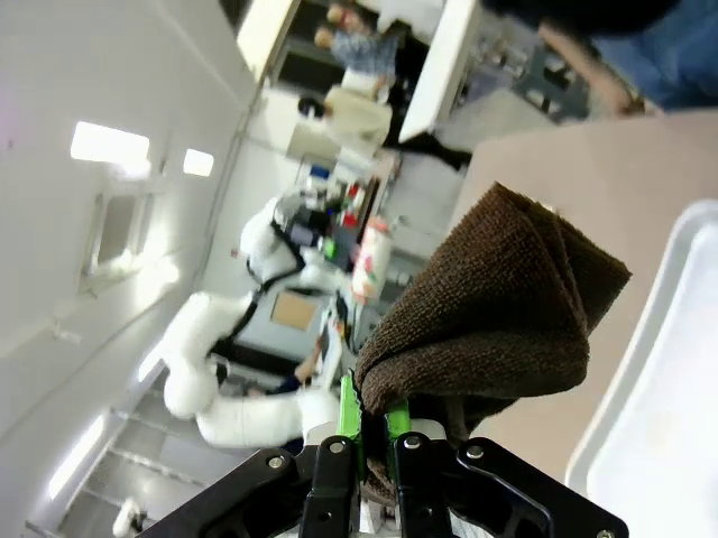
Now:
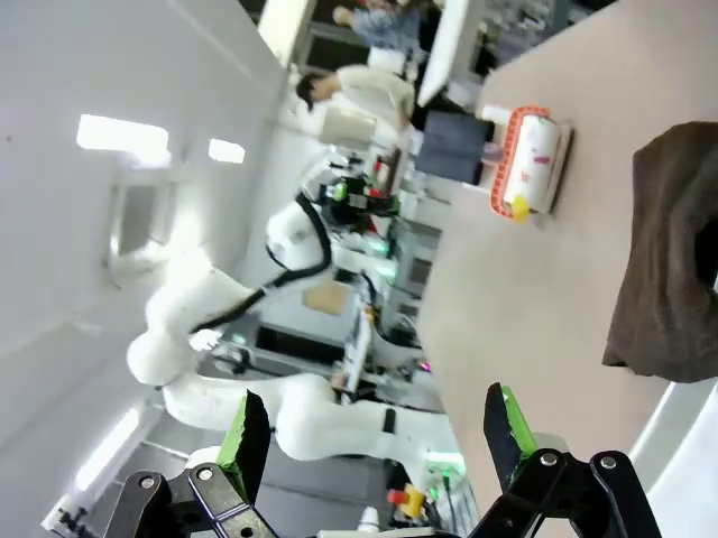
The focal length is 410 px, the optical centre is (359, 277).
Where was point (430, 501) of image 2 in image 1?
hidden
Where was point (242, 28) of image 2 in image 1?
[224, 41]
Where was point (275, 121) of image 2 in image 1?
[244, 134]
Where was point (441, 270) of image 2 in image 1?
hidden
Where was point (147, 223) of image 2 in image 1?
[124, 233]
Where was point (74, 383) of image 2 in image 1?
[51, 390]
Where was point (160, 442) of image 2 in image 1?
[126, 450]
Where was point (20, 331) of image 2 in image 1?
[6, 337]
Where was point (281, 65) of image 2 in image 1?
[254, 79]
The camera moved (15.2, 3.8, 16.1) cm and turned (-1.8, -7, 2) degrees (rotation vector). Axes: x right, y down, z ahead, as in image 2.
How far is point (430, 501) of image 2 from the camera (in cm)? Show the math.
Match in image 1: hidden, so can't triangulate
Depth by eye ≈ 76.7 cm
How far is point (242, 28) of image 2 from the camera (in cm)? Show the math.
Match in image 1: (224, 41)
Lens distortion: too large to triangulate
Depth by eye ≈ 358.5 cm
